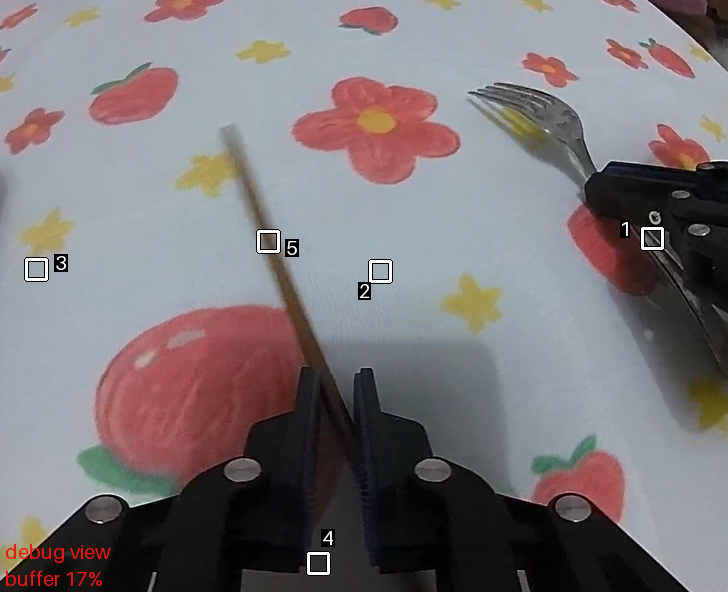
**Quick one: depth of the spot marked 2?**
6.0 inches from the camera.

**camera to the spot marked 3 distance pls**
Approximately 5.6 inches.

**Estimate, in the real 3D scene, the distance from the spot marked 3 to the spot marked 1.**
About 9.2 inches apart.

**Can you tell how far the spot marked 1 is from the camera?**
The spot marked 1 sits about 5.6 inches away.

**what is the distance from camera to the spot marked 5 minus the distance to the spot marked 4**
My estimate is 1.9 inches.

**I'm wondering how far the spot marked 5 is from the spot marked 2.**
1.6 inches

